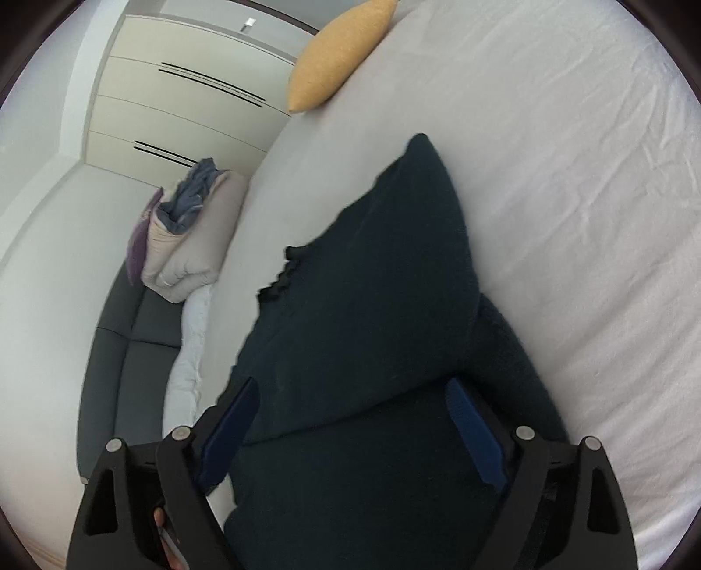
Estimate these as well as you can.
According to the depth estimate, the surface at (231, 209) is 122 cm from the camera.
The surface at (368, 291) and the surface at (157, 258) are 128 cm apart.
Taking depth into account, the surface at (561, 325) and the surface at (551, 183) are 7 cm apart.
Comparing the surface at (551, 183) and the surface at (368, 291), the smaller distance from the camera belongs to the surface at (551, 183).
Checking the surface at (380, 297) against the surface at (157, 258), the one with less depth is the surface at (380, 297).
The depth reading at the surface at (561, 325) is 8 cm.
